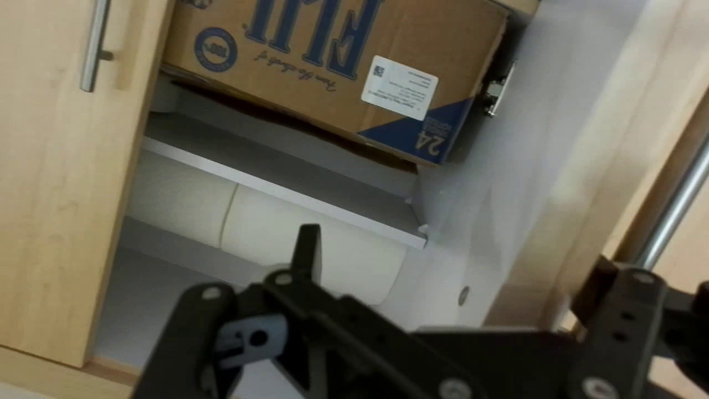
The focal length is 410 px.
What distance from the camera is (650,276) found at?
11.5 cm

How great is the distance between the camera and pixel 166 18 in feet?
1.38

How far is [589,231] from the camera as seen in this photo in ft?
0.44

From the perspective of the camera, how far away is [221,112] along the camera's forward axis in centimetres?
71.8

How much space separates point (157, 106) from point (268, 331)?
63.0 centimetres

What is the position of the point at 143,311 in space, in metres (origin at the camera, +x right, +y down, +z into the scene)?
(-0.336, 0.174, 0.638)

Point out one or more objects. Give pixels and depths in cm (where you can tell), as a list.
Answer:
- FIJI box (311,66): 48.0 cm
- shelf (277,161): 66.3 cm
- steel bar handle (672,205)

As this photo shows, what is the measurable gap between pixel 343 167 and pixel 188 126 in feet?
0.89

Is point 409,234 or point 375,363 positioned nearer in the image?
point 375,363

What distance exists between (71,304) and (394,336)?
0.55m

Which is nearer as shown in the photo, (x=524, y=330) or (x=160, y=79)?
(x=524, y=330)

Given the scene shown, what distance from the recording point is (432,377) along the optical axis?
7.2 centimetres

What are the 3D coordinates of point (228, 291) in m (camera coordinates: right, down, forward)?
(-0.034, 0.024, 0.108)

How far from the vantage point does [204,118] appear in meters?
0.72

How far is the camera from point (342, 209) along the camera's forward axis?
1.838 feet

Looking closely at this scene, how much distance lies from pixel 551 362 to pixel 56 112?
52.2 cm

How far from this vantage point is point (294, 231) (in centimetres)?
66.2

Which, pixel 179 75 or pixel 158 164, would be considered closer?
pixel 179 75
